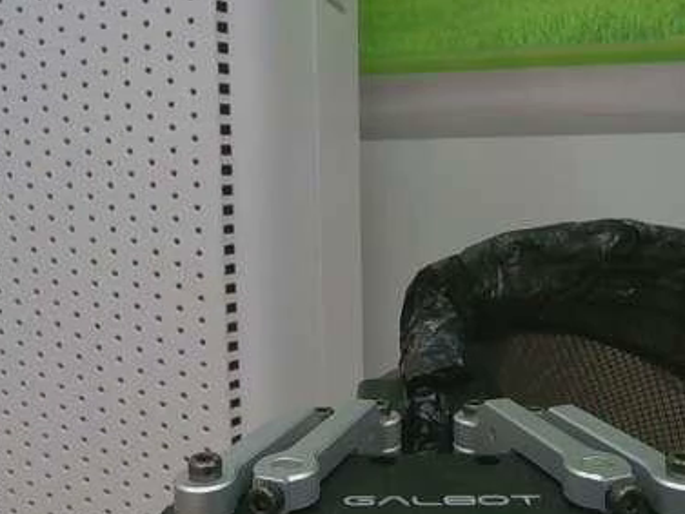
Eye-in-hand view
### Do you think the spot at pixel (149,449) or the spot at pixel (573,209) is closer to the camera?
the spot at pixel (149,449)

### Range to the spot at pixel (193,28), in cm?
48.0 cm

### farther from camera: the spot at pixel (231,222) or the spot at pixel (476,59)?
the spot at pixel (476,59)

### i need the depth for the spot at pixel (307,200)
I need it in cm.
57.9 cm

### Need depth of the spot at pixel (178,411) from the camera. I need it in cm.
52.3 cm

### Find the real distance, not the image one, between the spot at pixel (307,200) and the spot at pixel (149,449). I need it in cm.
22.1 cm

